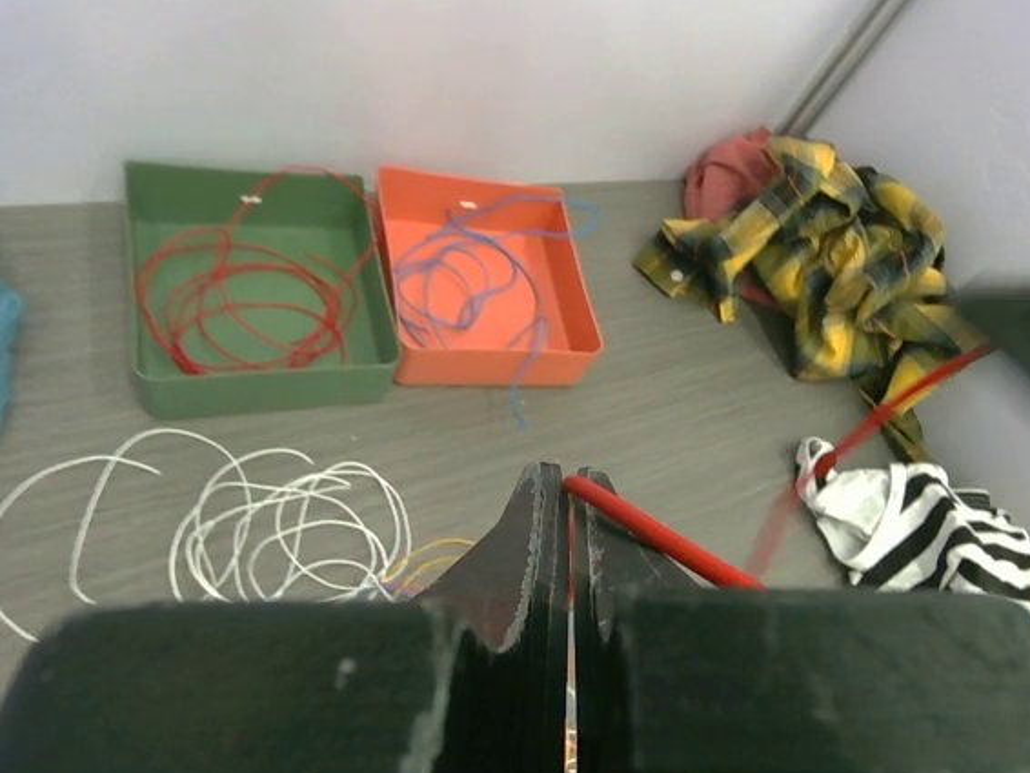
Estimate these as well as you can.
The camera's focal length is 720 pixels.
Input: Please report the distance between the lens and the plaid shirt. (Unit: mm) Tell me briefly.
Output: Looks like 759 millimeters.
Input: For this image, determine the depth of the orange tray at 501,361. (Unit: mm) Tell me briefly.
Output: Depth: 609 millimeters.
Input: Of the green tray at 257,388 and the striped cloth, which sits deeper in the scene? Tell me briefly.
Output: The striped cloth is further.
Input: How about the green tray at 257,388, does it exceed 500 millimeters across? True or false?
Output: false
